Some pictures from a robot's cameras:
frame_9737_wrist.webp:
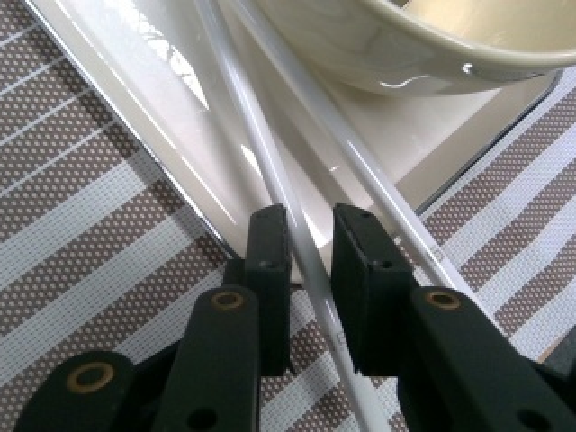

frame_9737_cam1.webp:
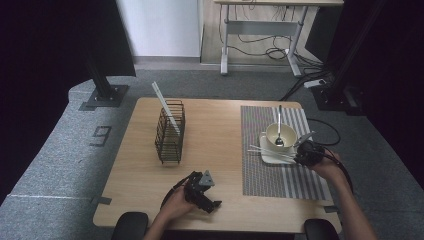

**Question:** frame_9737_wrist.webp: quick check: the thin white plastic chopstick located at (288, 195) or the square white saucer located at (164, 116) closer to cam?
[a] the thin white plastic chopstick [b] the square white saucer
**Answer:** a

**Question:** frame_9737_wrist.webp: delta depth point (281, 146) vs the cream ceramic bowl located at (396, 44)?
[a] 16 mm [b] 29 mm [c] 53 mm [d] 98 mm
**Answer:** c

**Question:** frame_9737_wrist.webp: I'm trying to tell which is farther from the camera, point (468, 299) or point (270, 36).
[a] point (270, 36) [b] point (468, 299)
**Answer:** a

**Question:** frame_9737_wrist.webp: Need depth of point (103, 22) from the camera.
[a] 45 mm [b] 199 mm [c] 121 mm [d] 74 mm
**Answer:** c

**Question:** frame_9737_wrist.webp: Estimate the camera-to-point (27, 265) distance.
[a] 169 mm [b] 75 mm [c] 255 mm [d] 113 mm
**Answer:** d

